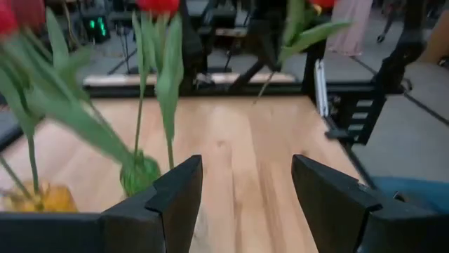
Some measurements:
1. Shifting the gripper to the camera's right: is that moving closer to the thin stem at (25, 192)?
A) no
B) yes
A
2. If the thin stem at (25, 192) slid straight toward the gripper, which way would it move across this image, right or left?
A) left
B) right
B
3. If the yellow vase at (53, 201) were removed, would the number of items to the right of the gripper, from the camera's view, go down?
A) yes
B) no
B
